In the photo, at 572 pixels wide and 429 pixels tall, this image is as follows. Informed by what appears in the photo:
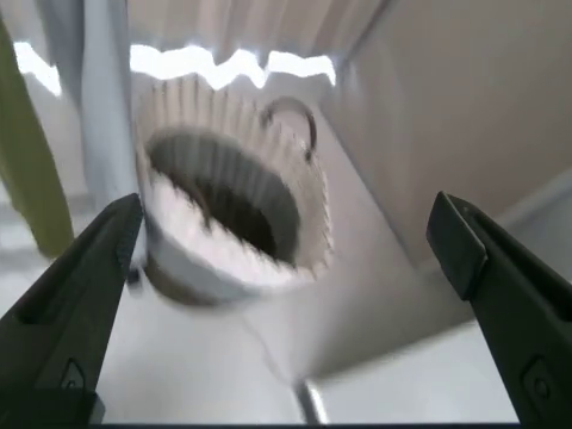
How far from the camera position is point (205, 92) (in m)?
0.863

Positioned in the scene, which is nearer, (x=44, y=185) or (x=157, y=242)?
(x=44, y=185)

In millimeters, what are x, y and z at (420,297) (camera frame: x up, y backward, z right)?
(-284, -1334, 455)

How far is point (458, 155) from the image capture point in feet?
3.942

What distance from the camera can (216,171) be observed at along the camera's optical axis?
1.041 meters

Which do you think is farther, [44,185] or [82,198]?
[82,198]

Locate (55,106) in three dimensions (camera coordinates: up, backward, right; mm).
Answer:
(355, -1183, -758)

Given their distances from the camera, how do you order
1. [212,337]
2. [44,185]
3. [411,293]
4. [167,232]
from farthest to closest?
1. [411,293]
2. [212,337]
3. [167,232]
4. [44,185]

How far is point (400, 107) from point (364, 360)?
33.66 inches

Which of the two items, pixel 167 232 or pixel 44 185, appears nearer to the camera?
pixel 44 185

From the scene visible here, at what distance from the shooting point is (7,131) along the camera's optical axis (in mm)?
426

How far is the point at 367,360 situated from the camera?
1.136 metres

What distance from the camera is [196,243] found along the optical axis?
2.332 ft

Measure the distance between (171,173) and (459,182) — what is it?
866 millimetres

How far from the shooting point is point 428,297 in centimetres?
134.8

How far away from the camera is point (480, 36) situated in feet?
3.643

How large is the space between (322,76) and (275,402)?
1.440 metres

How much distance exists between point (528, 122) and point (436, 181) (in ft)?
1.020

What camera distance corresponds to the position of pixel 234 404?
3.083 feet

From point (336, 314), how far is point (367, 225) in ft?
1.260

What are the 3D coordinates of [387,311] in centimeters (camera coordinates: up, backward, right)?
(-31.4, -125.4, 32.6)

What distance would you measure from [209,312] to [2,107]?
76.4 centimetres

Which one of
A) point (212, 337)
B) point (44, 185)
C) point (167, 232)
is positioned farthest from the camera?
point (212, 337)
